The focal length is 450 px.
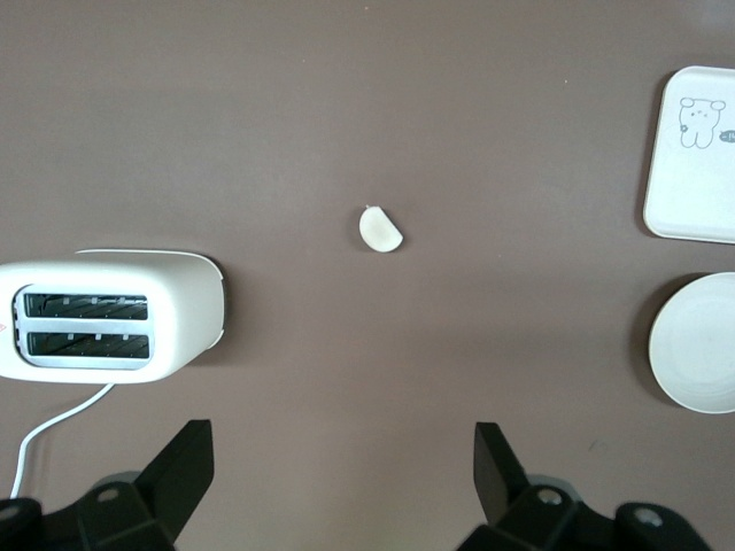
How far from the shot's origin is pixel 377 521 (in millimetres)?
660

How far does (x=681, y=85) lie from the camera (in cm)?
57.6

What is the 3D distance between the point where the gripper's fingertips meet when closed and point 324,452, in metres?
0.519

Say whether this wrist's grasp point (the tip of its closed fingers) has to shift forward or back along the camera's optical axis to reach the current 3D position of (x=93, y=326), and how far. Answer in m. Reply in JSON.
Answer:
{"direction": "forward", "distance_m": 0.309}

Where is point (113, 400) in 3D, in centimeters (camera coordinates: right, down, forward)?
(-37.0, 17.2, 63.3)

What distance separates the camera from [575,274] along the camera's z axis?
2.013ft

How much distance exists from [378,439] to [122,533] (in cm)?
58.7

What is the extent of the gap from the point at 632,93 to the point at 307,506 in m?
0.733

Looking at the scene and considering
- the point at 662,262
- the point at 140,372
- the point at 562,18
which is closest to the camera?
the point at 140,372

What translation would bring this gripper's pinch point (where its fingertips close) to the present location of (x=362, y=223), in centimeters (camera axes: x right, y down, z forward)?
(-0.1, -13.8, 42.7)

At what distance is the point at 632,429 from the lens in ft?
2.113

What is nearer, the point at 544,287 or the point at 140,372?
the point at 140,372

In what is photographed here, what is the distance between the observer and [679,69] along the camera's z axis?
579 mm

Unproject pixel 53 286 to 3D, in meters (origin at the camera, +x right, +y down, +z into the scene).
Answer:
(-0.333, 0.006, 0.462)

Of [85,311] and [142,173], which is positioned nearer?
[85,311]

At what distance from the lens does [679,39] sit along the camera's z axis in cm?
57.4

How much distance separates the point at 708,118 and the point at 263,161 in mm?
590

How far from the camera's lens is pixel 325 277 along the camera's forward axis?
61.2 centimetres

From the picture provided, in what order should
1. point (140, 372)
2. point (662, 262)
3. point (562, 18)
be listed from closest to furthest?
point (140, 372)
point (562, 18)
point (662, 262)

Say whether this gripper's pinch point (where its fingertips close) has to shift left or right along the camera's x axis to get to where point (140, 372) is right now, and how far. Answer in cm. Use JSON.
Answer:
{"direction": "left", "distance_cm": 23.4}

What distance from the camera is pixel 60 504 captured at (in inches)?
25.71

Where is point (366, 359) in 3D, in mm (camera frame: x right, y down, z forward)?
(-6, 112, 627)

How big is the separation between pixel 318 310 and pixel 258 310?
0.083m

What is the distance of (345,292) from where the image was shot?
615 millimetres

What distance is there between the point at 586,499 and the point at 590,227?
0.403 metres

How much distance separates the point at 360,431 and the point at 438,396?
0.123m

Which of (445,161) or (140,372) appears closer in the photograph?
(140,372)
